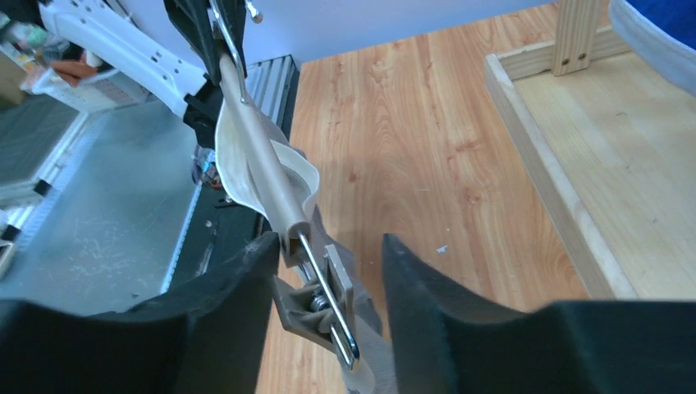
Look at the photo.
Query: Give me the range from the camera to the surface at <214, 173>. [cm] Round it. Reply in plain English.
Result: Maybe 60 centimeters.
Query: Between the surface at <466, 115> and the surface at <263, 126>, how far is it in cm? Round it. Reply in plain English.
Result: They're about 43 centimeters apart.
Query: which one is more distant the surface at <138, 137> or the surface at <152, 362>
Reply in plain English.
Result: The surface at <138, 137>.
Query: whats closer to the camera the surface at <632, 267> or the surface at <575, 107>
Reply in plain English.
Result: The surface at <632, 267> is in front.
